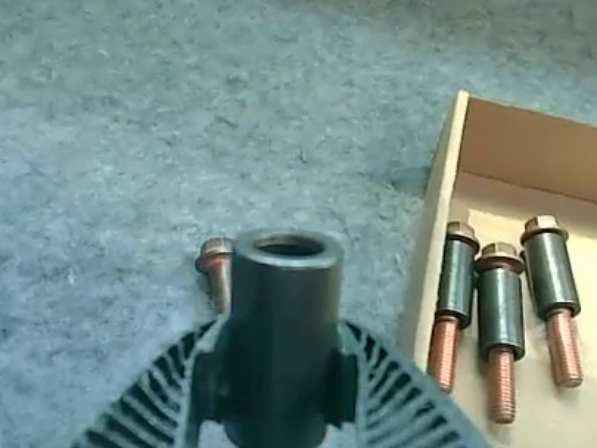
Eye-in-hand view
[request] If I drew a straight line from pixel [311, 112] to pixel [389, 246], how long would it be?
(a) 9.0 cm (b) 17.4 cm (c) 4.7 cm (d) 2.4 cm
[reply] a
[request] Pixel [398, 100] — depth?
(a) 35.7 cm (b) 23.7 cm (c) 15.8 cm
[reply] a
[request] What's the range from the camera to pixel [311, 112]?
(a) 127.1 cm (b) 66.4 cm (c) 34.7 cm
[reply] c
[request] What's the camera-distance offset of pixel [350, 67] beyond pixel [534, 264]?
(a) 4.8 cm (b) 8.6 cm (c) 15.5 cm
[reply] b
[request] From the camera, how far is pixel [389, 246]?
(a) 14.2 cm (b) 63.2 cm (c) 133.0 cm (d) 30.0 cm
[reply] d
